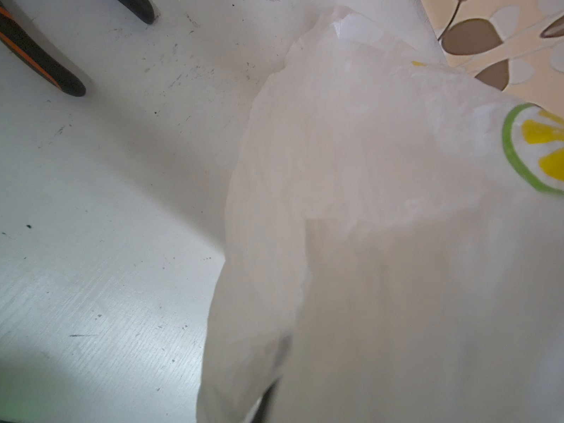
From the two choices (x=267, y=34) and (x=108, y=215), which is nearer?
(x=108, y=215)

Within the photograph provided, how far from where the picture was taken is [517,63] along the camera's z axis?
43.2 cm

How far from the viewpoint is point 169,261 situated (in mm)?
226

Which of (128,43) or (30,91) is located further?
(128,43)

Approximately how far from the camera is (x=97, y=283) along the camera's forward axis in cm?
20.0

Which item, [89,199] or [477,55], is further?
[477,55]

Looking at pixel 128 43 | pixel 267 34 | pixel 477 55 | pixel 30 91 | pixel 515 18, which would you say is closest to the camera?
pixel 30 91

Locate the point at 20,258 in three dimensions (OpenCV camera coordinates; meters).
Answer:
(-0.184, 0.031, 0.179)

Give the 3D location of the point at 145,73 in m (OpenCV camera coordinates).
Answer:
(-0.118, -0.111, 0.213)

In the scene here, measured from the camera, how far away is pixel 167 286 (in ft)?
0.74

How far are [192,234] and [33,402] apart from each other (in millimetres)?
152

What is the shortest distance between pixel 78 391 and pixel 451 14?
72.6cm

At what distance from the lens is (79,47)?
192 mm

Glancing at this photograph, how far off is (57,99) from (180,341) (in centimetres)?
21.1

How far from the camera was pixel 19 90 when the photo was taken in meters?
0.18

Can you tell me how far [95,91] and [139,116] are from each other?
3.1 centimetres

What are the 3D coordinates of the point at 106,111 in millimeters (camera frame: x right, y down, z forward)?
(-141, -75, 200)

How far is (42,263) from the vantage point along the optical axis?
0.606 ft

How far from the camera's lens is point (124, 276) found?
0.21 metres

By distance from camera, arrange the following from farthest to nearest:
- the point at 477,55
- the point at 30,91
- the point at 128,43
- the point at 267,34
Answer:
the point at 477,55
the point at 267,34
the point at 128,43
the point at 30,91

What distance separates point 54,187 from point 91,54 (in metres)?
0.10

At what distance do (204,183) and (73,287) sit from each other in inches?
4.94

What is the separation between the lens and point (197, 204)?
0.24 meters
